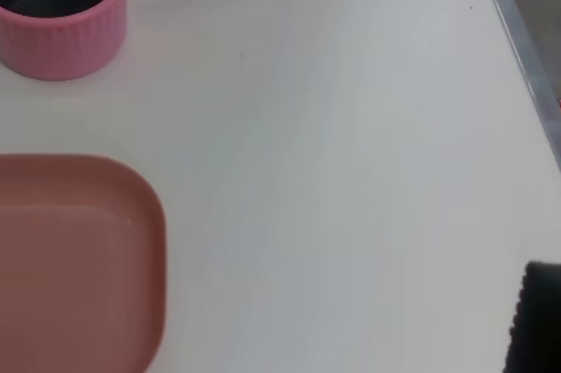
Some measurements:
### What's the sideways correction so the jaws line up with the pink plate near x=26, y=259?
Roughly 8.6 cm left for the pink plate near x=26, y=259.

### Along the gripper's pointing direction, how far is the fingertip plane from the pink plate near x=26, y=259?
Roughly 24.7 cm ahead of the tips.

